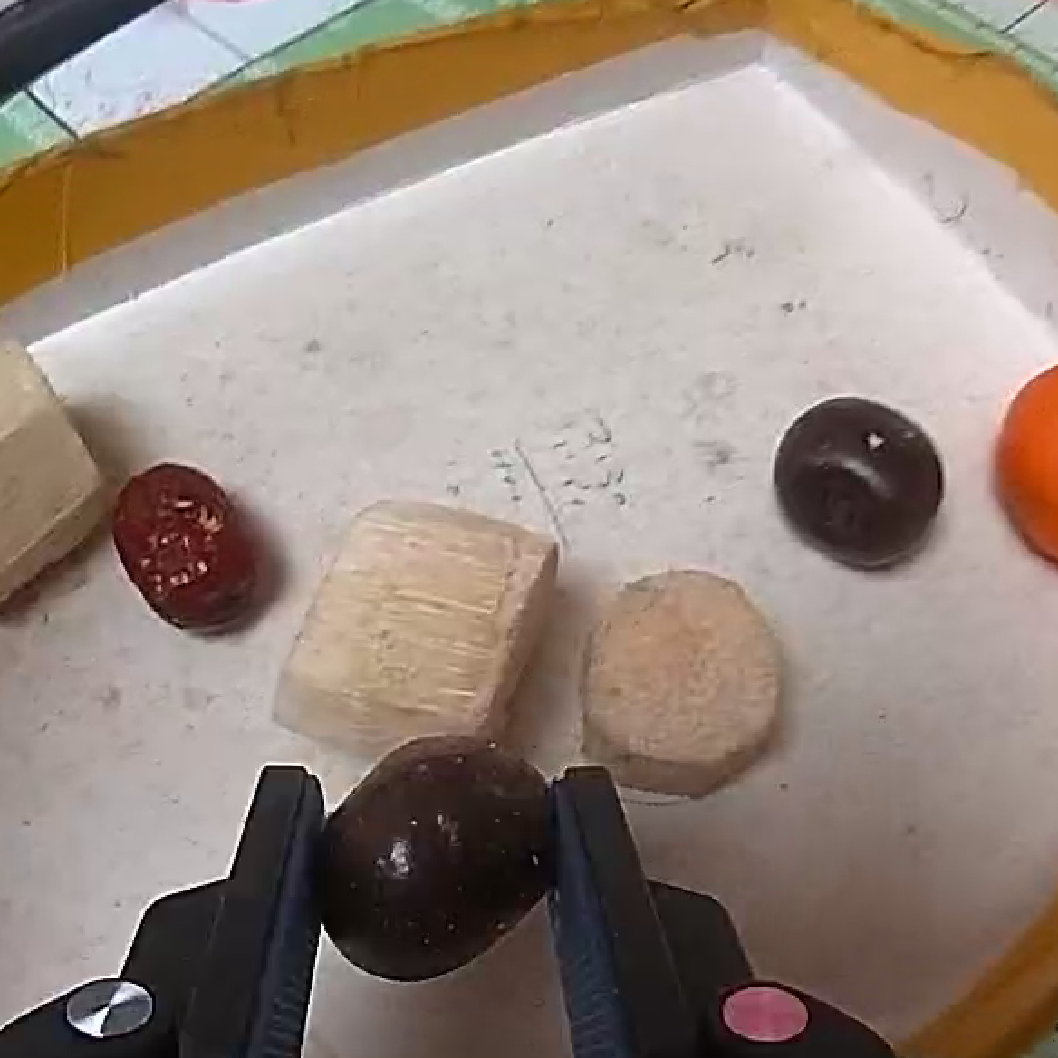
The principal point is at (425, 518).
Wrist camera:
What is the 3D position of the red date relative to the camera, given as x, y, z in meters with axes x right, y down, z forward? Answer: [-0.035, 0.005, 0.167]
